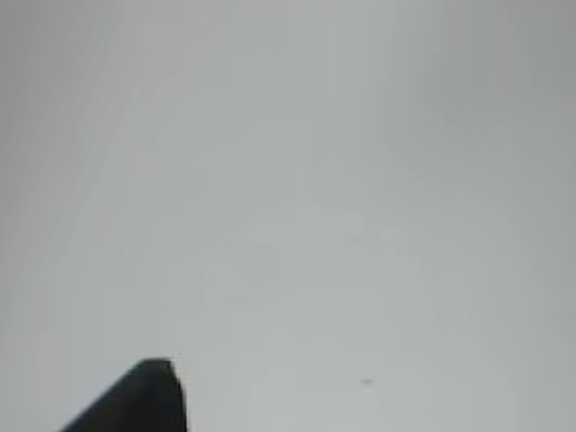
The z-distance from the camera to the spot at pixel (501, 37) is 15.0 in.
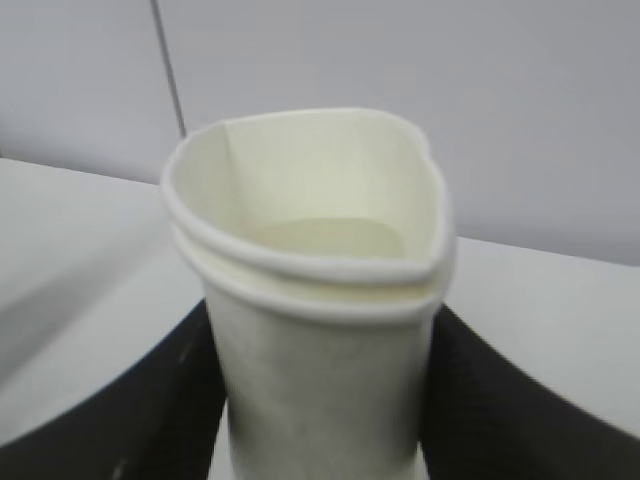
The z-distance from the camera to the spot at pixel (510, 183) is 13.2 in.
